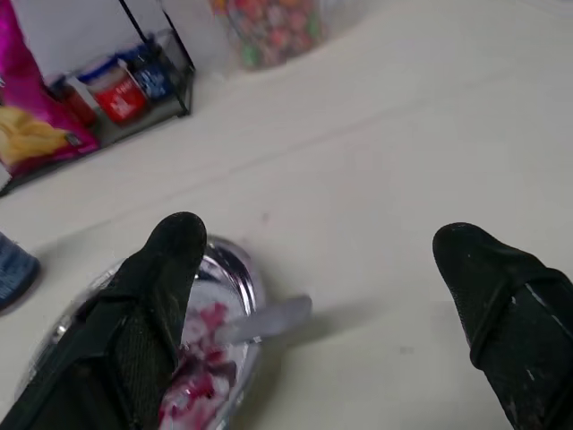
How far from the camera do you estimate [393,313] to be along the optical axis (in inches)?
6.27

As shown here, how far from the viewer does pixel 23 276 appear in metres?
0.28

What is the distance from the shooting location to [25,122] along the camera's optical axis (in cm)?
42.7

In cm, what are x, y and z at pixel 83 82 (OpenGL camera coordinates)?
(-25.9, 17.5, -45.6)

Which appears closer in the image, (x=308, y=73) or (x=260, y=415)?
(x=260, y=415)

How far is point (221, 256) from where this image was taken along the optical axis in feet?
0.64

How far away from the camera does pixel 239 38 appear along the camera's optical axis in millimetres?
441

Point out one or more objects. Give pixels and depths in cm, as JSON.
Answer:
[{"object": "spoon handle", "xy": [268, 319], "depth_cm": 15.8}]

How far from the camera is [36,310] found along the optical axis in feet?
0.87

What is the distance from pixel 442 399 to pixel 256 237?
0.452 ft

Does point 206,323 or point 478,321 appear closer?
point 478,321

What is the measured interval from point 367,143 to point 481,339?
20.7cm

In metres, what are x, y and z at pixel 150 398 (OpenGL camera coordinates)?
(-0.025, -0.035, -0.067)

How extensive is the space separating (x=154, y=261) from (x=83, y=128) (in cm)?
47.5

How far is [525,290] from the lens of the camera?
0.216ft

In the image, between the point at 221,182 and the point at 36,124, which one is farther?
the point at 36,124

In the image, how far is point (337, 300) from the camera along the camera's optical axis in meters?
0.17

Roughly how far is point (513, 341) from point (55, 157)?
550mm
